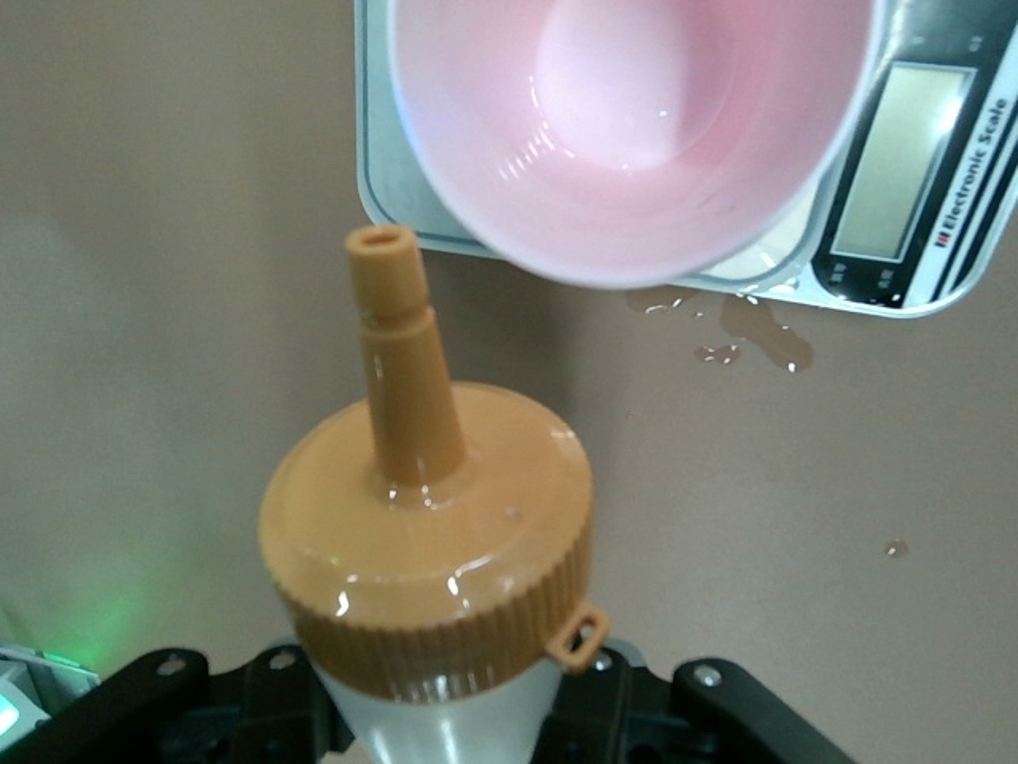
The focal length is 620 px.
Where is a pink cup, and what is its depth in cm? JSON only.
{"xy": [616, 144], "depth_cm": 17.7}
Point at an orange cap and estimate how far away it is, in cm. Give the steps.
Location: (425, 518)
Opposite edges: (394, 226), (447, 699)
Apparent size = sqrt((447 - 394)**2 + (699 - 226)**2) = 476 px
True size ~ 6.8 cm
Distance from the camera = focal length * true size / apparent size = 620 * 6.8 / 476 = 8.9 cm
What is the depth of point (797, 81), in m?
0.145
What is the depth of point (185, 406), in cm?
31.0
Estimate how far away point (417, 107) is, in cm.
11.0
